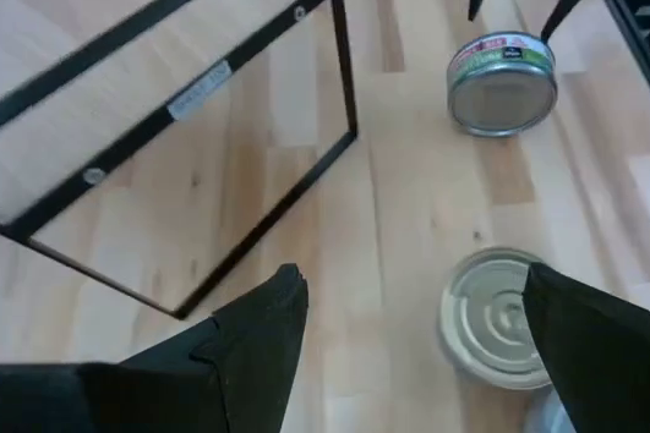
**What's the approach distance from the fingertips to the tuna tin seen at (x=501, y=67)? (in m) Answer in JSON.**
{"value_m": 0.202}

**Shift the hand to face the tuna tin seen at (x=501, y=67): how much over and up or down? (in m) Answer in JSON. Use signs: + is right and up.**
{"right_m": 0.076, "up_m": 0.059}

